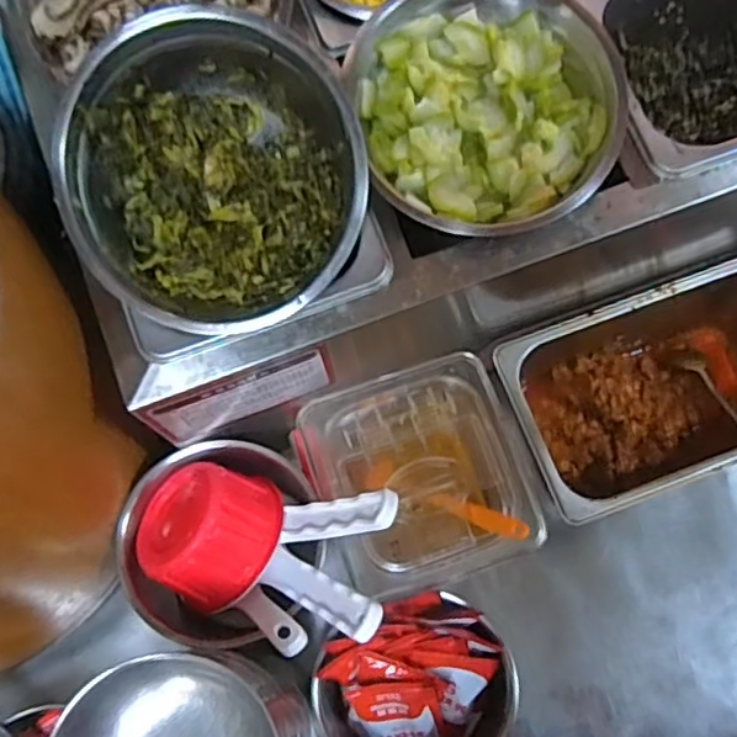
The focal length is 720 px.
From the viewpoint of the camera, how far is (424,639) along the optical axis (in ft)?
1.688

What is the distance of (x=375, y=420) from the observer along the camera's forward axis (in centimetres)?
57.8

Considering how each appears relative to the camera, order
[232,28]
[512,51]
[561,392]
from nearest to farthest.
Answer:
[232,28] < [512,51] < [561,392]

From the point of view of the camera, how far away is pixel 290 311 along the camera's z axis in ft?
1.571

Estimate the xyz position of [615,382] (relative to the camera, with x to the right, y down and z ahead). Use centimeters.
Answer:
(22.7, 1.5, 64.7)

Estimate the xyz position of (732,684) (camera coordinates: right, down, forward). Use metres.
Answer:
(0.320, 0.276, 0.575)

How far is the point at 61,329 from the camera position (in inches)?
18.82

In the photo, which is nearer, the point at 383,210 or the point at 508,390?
the point at 383,210

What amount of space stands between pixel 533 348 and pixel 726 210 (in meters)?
0.212

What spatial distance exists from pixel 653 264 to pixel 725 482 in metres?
0.210

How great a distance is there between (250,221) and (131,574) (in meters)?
0.283

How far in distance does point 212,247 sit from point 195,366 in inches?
3.09

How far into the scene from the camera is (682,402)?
65.3cm

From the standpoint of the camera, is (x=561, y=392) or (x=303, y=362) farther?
(x=561, y=392)

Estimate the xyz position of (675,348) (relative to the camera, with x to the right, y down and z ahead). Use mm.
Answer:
(295, -17, 679)

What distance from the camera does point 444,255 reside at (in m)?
0.490

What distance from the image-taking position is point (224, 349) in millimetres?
475

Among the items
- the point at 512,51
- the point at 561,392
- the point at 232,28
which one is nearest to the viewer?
the point at 232,28

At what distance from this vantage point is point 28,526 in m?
0.444

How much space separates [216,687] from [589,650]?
0.332 meters

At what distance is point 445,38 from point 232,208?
0.654ft

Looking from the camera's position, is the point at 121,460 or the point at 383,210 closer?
the point at 383,210

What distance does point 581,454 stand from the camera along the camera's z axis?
61.3cm
